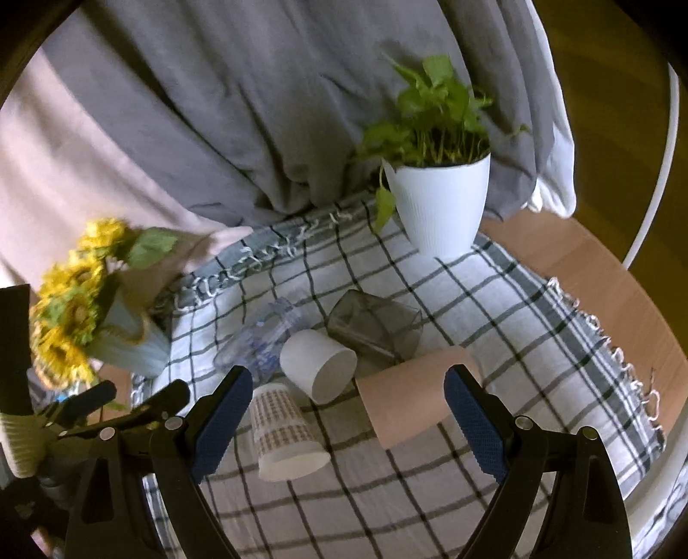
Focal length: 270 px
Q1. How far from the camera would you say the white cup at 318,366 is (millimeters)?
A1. It's 245 mm away.

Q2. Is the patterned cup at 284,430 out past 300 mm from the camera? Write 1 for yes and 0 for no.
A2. 0

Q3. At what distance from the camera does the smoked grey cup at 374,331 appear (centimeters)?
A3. Depth: 27.0 cm.

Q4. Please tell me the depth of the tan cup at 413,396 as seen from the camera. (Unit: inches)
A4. Roughly 8.1 in.

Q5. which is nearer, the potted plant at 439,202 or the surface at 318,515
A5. The surface at 318,515 is nearer.

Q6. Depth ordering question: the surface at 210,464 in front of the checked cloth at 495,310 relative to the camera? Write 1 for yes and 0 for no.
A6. 1

